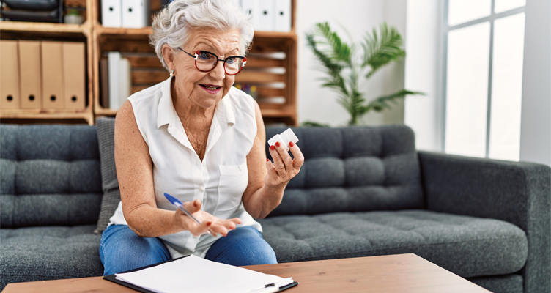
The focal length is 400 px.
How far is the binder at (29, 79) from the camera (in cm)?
209.4
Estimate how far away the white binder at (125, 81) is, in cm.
224.4
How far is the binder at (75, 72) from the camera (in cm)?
214.6
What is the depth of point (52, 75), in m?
2.119
